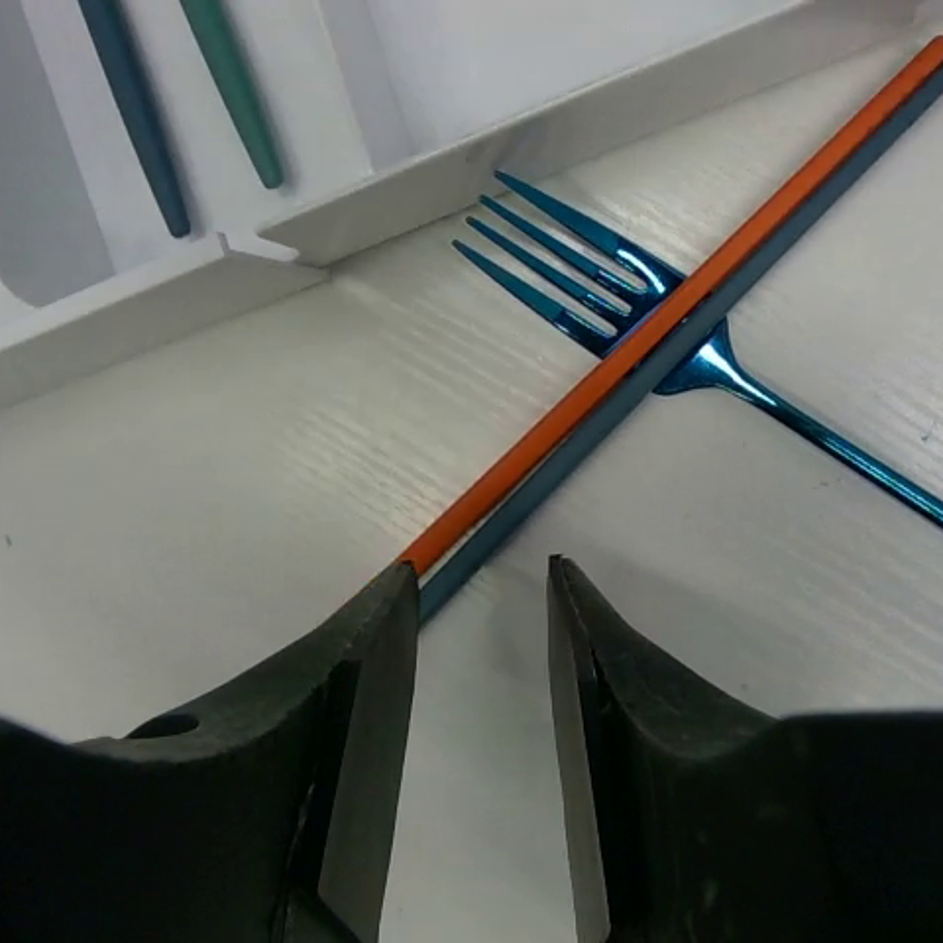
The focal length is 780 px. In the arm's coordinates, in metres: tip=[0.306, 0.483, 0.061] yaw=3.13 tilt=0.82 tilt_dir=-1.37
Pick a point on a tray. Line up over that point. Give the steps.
Tray: at (466, 175)
Going straight down, the gripper lands at: (514, 552)
Gap right in the picture ≈ -0.002 m
Gap up in the picture ≈ 0.075 m
Picture right, in the arm's axes = (cos(yaw), sin(yaw)) = (cos(3.13), sin(3.13)) = (-1.000, 0.012)
Picture up, in the arm's axes = (-sin(yaw), cos(yaw)) = (-0.012, -1.000)
Move = gap right * picture right + gap up * picture up = -0.002 * (-1.000, 0.012) + 0.075 * (-0.012, -1.000) = (0.001, -0.075) m
Goal = tip + move = (0.306, 0.483) + (0.001, -0.075) = (0.307, 0.408) m
Distance to move = sqrt(0.001^2 + (-0.075)^2) = 0.075 m
Already lined up (within 0.02 m)? 0.075 >= 0.02, so no
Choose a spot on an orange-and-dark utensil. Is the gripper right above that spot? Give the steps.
Orange-and-dark utensil: at (761, 222)
Going straight down, the gripper lands at: (514, 552)
Gap right in the picture ≈ 0.052 m
Gap up in the picture ≈ 0.068 m
Picture right, in the arm's axes = (cos(yaw), sin(yaw)) = (cos(3.13), sin(3.13)) = (-1.000, 0.012)
Picture up, in the arm's axes = (-sin(yaw), cos(yaw)) = (-0.012, -1.000)
Move = gap right * picture right + gap up * picture up = 0.052 * (-1.000, 0.012) + 0.068 * (-0.012, -1.000) = (-0.053, -0.067) m
Goal = tip + move = (0.306, 0.483) + (-0.053, -0.067) = (0.253, 0.416) m
Distance to move = sqrt((-0.053)^2 + (-0.067)^2) = 0.085 m
Lined up (within 0.02 m)? 0.085 >= 0.02, so no
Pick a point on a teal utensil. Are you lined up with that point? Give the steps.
Teal utensil: at (232, 89)
Going straight down, the gripper lands at: (514, 552)
Gap right in the picture ≈ -0.058 m
Gap up in the picture ≈ 0.103 m
Picture right, in the arm's axes = (cos(yaw), sin(yaw)) = (cos(3.13), sin(3.13)) = (-1.000, 0.012)
Picture up, in the arm's axes = (-sin(yaw), cos(yaw)) = (-0.012, -1.000)
Move = gap right * picture right + gap up * picture up = -0.058 * (-1.000, 0.012) + 0.103 * (-0.012, -1.000) = (0.057, -0.104) m
Goal = tip + move = (0.306, 0.483) + (0.057, -0.104) = (0.363, 0.379) m
Distance to move = sqrt(0.057^2 + (-0.104)^2) = 0.119 m
Lined up (within 0.02 m)? 0.119 >= 0.02, so no
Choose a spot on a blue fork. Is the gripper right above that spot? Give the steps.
Blue fork: at (657, 274)
Going straight down, the gripper lands at: (514, 552)
Gap right in the picture ≈ 0.032 m
Gap up in the picture ≈ 0.059 m
Picture right, in the arm's axes = (cos(yaw), sin(yaw)) = (cos(3.13), sin(3.13)) = (-1.000, 0.012)
Picture up, in the arm's axes = (-sin(yaw), cos(yaw)) = (-0.012, -1.000)
Move = gap right * picture right + gap up * picture up = 0.032 * (-1.000, 0.012) + 0.059 * (-0.012, -1.000) = (-0.033, -0.059) m
Goal = tip + move = (0.306, 0.483) + (-0.033, -0.059) = (0.273, 0.424) m
Distance to move = sqrt((-0.033)^2 + (-0.059)^2) = 0.068 m
Lined up (within 0.02 m)? 0.068 >= 0.02, so no
